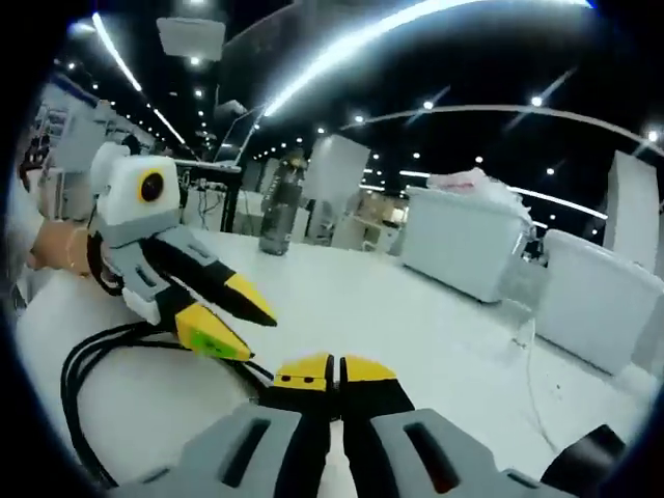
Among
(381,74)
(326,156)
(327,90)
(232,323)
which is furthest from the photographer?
(326,156)

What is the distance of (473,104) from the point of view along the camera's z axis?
7.047ft

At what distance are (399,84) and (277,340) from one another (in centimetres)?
354.2

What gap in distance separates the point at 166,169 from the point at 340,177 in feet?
17.17

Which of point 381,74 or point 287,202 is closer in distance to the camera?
point 287,202

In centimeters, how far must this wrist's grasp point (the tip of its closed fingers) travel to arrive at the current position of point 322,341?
10.5

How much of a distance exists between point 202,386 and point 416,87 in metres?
3.57

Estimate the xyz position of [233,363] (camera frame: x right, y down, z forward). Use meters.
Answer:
(-0.090, 0.094, 0.146)

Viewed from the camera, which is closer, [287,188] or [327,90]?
[287,188]

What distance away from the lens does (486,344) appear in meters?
0.28

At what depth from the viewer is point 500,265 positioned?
0.47m

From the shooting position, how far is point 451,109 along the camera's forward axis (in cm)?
238.1

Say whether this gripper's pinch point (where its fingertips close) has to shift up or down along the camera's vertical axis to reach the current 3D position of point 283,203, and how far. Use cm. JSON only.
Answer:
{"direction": "up", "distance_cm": 15.3}

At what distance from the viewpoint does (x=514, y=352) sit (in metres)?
0.26

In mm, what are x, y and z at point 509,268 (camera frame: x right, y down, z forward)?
(477, 54, 493)

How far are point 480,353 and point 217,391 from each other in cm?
32.5

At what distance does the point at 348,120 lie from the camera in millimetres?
4163

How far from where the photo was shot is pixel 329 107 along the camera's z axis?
3.77 m

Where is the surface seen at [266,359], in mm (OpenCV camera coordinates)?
(-67, 97, 166)

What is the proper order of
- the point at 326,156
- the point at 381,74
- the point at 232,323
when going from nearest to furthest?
the point at 232,323
the point at 381,74
the point at 326,156

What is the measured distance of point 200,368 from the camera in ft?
0.41

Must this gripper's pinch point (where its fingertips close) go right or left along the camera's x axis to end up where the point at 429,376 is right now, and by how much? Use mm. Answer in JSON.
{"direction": "right", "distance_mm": 79}

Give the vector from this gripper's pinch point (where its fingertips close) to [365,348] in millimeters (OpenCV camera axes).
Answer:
(14, 55, 98)

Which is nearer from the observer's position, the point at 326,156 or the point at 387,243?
the point at 387,243

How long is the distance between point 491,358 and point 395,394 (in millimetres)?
278

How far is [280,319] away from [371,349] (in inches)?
4.34

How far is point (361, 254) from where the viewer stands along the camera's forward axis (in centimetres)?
77.8
